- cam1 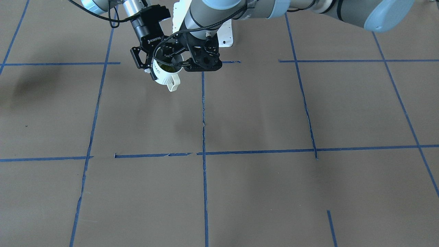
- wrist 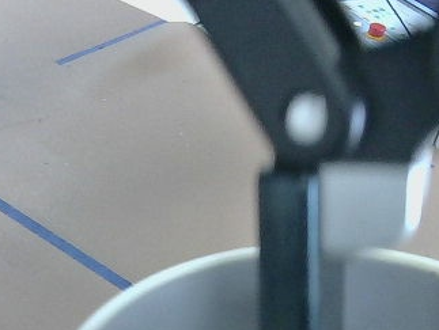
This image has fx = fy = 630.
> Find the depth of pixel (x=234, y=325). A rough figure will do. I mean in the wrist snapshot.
13 centimeters
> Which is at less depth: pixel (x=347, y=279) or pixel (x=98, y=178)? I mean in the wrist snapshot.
Pixel (x=347, y=279)
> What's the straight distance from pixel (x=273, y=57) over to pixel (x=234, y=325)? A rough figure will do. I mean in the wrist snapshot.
7 centimeters
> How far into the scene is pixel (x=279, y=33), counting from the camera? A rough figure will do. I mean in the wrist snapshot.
8 centimeters
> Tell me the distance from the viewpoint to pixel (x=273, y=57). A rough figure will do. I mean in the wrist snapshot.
8 centimeters
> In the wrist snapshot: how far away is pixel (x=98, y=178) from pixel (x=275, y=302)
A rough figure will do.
49 centimeters
